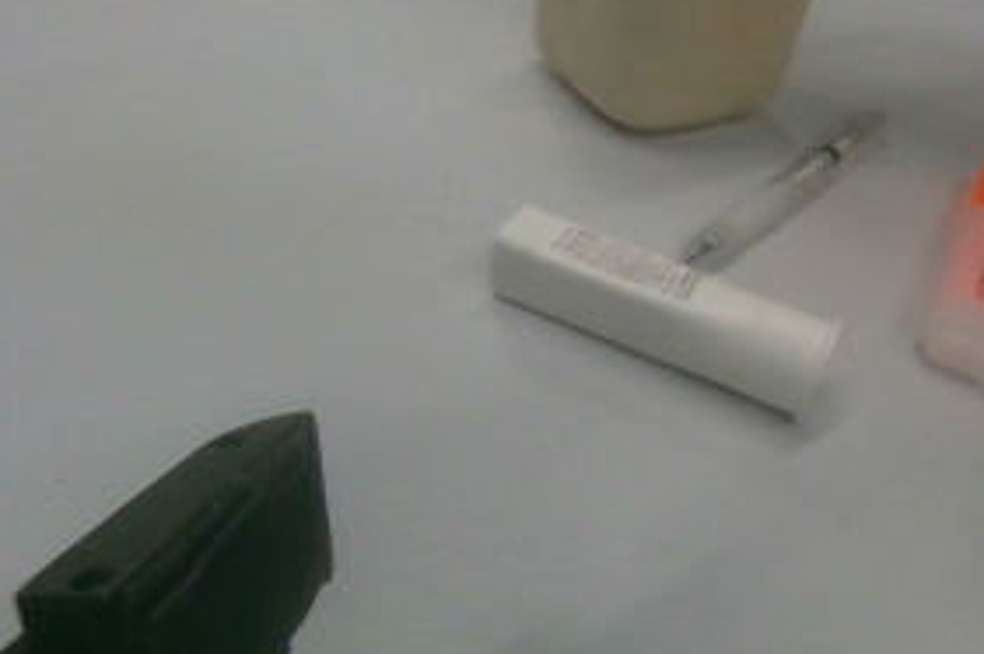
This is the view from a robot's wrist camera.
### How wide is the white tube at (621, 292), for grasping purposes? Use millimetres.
24 millimetres or so.

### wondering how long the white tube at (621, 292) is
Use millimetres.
About 86 millimetres, I think.

